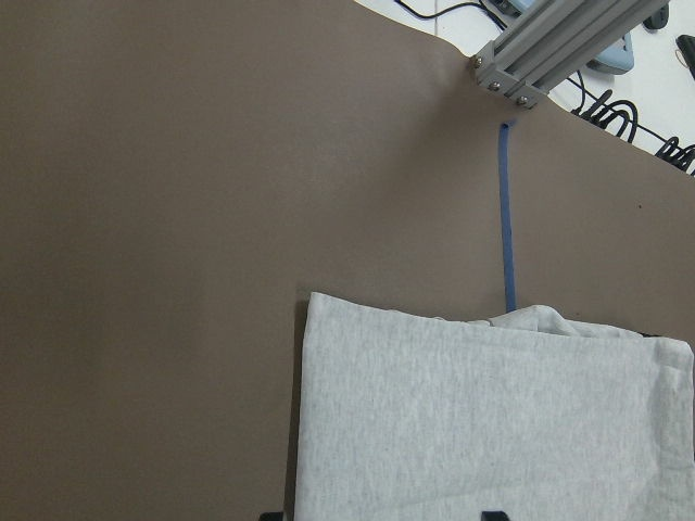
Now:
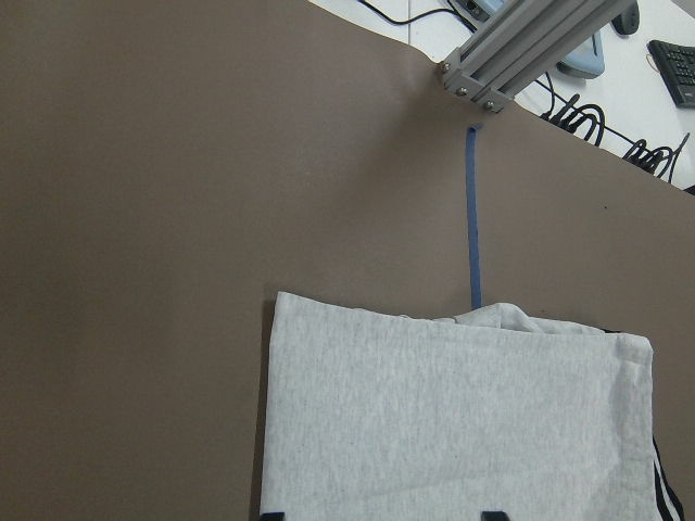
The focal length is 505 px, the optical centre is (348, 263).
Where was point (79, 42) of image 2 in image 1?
[110, 35]
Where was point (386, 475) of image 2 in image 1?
[421, 483]
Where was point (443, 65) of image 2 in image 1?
[476, 59]
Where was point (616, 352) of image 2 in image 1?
[655, 357]
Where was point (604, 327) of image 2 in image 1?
[642, 331]
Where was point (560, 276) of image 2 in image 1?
[596, 277]
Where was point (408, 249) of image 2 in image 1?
[442, 248]
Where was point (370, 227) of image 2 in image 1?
[403, 226]
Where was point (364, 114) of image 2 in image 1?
[396, 109]
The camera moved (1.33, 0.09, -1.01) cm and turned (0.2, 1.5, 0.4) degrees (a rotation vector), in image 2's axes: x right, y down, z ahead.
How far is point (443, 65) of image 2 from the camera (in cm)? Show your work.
Match in image 1: (476, 59)
Lens distortion: small
Without the rotation = (476, 59) rotated by (-0.2, -1.5, -0.4) degrees = (460, 61)
Shift in x = 460 − 443 = 17 px
Pixels from centre = 460 − 348 = 112 px
Depth = (focal length × move right − pixels from centre × move ahead) ÷ shift = (505 × 1.33 − 112 × (-1.01)) ÷ 17 = (671.65 − (-113.12)) ÷ 17 = 784.77 ÷ 17 = 46.2 cm
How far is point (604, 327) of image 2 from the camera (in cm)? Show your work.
Match in image 1: (642, 331)
Lens distortion: small
Without the rotation = (642, 331) rotated by (-0.2, -1.5, -0.4) degrees = (625, 330)
Shift in x = 625 − 604 = 21 px
Pixels from centre = 625 − 348 = 277 px
Depth = (focal length × move right − pixels from centre × move ahead) ÷ shift = (505 × 1.33 − 277 × (-1.01)) ÷ 21 = (671.65 − (-279.77)) ÷ 21 = 951.42 ÷ 21 = 45.3 cm
